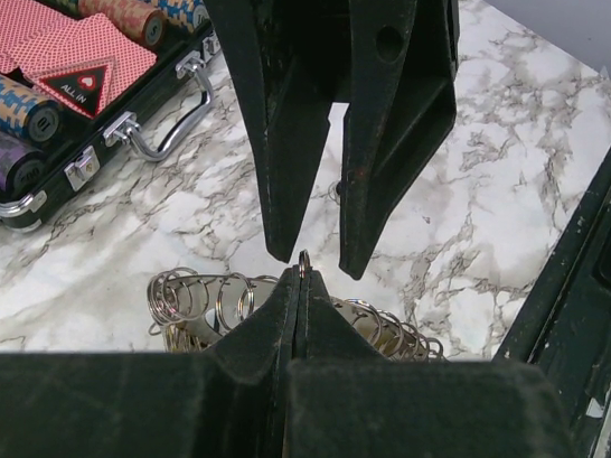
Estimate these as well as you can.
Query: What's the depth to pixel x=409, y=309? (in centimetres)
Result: 34.2 centimetres.
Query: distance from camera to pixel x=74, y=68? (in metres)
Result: 0.370 metres.
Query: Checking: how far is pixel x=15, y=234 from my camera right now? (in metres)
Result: 0.316 metres.
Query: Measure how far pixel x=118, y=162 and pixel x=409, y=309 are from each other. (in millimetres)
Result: 264 millimetres.
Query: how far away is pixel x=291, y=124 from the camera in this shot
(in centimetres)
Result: 16.1 centimetres.
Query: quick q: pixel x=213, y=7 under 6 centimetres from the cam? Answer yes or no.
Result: No.
